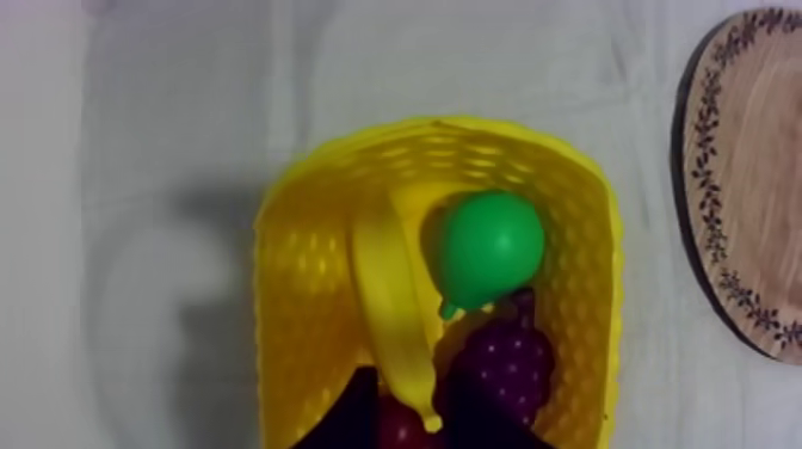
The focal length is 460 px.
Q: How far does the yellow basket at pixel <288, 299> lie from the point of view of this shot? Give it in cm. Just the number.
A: 25.6
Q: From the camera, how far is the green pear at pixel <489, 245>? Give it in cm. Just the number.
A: 27.4
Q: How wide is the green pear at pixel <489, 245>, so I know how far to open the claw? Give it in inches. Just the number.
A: 2.8
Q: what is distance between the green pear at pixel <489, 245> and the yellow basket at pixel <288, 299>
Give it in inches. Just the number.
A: 4.8
